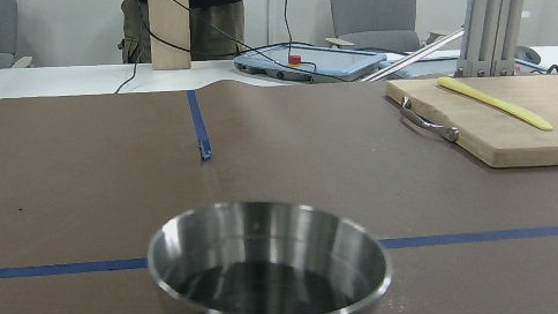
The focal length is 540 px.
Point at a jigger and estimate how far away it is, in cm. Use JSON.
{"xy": [271, 285], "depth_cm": 22.3}
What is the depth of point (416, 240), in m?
0.340
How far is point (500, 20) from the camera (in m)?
0.683
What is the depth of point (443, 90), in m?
0.604
